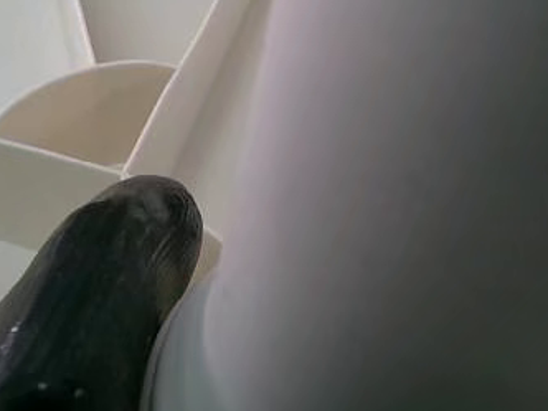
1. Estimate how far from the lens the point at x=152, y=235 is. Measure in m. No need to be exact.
0.07 meters from the camera.
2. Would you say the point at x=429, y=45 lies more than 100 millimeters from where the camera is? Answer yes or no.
No
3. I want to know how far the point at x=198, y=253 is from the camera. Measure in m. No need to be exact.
Roughly 0.09 meters.
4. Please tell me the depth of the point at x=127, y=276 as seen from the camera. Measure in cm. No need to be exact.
Depth: 7 centimeters.
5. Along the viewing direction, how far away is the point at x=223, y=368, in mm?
The camera is 63 millimeters from the point at x=223, y=368.
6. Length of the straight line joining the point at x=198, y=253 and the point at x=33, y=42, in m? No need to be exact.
Approximately 0.13 meters.
